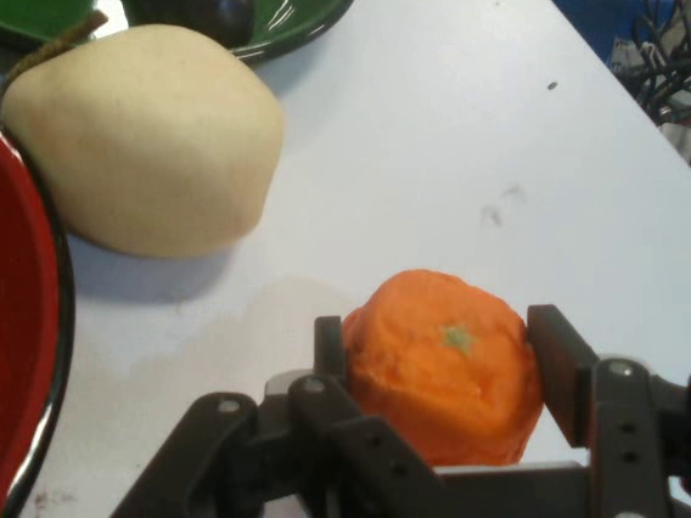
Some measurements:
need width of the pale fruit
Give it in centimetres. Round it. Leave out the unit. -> 9
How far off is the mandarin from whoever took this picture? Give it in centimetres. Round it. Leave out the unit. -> 16
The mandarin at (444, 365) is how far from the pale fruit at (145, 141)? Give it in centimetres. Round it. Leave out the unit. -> 11
